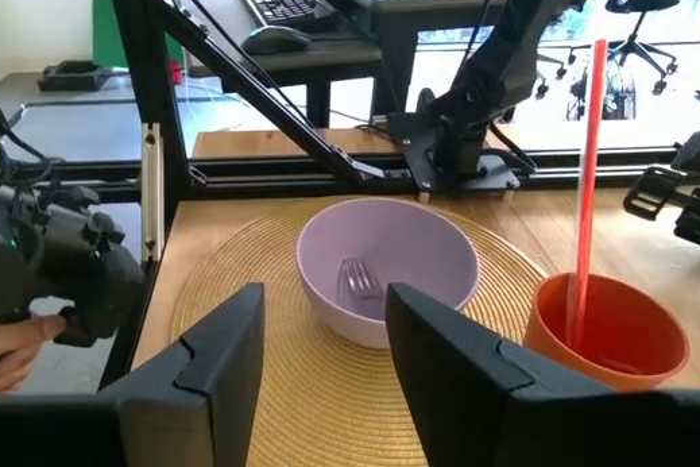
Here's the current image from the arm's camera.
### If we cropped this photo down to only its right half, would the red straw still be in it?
yes

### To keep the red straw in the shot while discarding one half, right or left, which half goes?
left

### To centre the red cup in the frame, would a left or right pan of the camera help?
right

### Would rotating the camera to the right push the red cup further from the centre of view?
no

